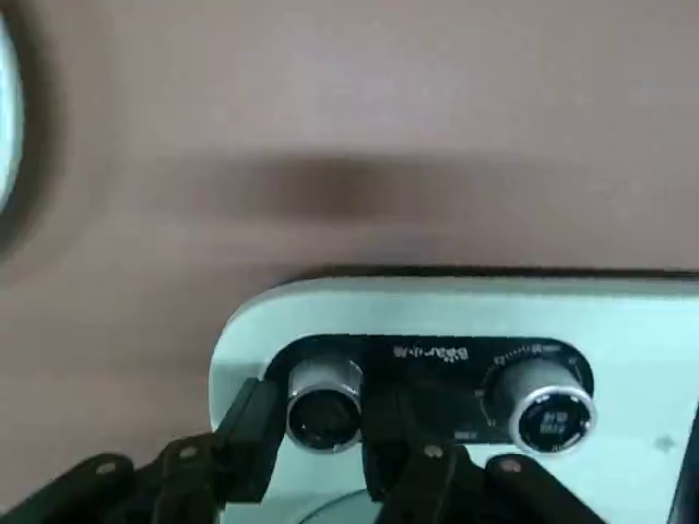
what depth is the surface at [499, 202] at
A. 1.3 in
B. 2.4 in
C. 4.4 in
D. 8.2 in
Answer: D.
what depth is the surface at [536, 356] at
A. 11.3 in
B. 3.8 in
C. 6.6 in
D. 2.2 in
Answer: C.
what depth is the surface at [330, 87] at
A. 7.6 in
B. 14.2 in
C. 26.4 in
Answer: A.
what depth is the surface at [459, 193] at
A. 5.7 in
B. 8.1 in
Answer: B.
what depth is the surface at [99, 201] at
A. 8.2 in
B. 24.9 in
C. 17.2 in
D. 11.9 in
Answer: A.
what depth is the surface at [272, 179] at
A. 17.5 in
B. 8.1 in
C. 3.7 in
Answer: B.
